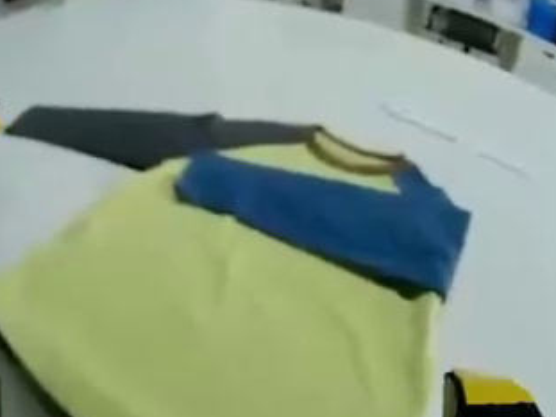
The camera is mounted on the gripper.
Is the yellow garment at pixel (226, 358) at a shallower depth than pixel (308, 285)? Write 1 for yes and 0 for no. 1
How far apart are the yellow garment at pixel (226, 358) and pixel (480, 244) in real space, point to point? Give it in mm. ~296 mm
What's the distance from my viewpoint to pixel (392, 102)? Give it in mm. ~618 mm
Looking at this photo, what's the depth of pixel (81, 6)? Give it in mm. ~1188 mm
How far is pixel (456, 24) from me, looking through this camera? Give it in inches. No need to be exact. ~109 in
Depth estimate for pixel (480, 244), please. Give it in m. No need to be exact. ~0.38 m
